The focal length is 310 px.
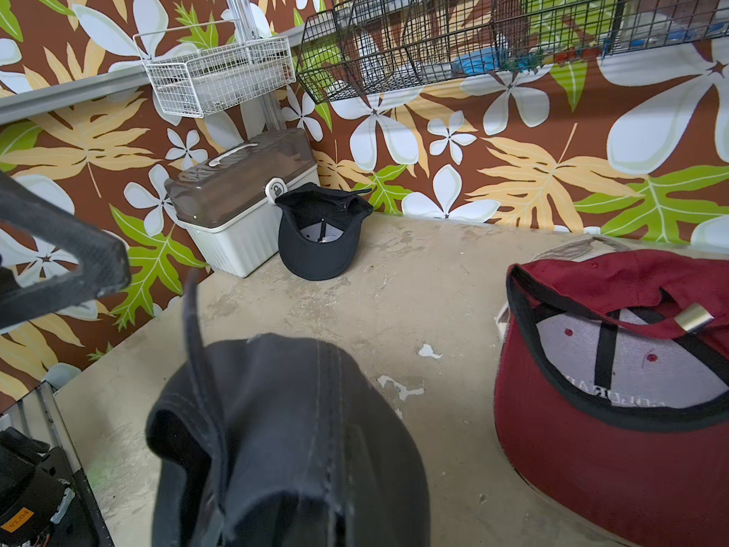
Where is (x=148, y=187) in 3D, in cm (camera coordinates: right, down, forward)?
(-47.3, -17.6, 62.5)

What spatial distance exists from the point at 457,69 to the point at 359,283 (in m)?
0.35

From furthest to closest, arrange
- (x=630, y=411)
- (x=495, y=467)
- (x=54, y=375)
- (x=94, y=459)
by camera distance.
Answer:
(x=54, y=375) > (x=94, y=459) > (x=495, y=467) > (x=630, y=411)

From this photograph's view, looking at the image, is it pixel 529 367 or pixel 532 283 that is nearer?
pixel 529 367

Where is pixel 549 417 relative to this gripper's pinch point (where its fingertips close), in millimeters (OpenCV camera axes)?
(170, 68, 194)

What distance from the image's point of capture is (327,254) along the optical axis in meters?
0.61

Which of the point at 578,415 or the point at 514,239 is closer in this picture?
the point at 578,415

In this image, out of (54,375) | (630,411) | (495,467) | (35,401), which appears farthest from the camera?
(54,375)

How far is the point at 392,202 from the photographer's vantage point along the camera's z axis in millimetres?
805

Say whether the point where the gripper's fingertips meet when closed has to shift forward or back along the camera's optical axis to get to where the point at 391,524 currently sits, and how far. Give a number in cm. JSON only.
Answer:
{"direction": "back", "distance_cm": 3.2}

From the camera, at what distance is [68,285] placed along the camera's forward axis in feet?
0.29

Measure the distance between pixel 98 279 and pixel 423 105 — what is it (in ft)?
2.16

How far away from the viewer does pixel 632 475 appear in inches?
10.10

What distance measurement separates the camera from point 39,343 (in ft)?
1.71

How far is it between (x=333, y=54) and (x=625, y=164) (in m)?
0.56

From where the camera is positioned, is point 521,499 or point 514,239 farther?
point 514,239

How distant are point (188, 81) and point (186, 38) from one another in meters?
0.21

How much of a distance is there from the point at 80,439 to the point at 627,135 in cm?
93.2

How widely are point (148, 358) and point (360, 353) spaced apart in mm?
409

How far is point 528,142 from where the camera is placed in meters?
0.57

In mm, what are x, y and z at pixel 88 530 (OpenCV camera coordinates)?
(-319, 277, 324)

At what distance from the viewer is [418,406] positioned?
381 millimetres

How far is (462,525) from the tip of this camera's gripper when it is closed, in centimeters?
27.1

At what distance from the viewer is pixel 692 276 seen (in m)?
0.31

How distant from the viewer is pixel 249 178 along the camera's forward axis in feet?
2.09

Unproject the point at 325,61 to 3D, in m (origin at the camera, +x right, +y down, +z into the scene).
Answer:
(-0.089, -0.436, 0.671)

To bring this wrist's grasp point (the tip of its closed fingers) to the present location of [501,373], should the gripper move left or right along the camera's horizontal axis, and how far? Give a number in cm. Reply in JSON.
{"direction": "right", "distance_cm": 13.5}
